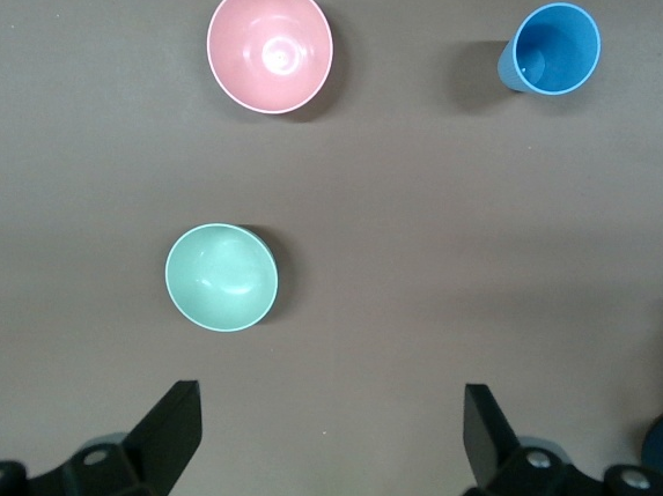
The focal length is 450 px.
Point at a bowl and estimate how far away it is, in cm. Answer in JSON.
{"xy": [269, 38], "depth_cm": 52.1}
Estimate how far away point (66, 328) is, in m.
0.62
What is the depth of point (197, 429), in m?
0.15
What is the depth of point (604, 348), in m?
0.61
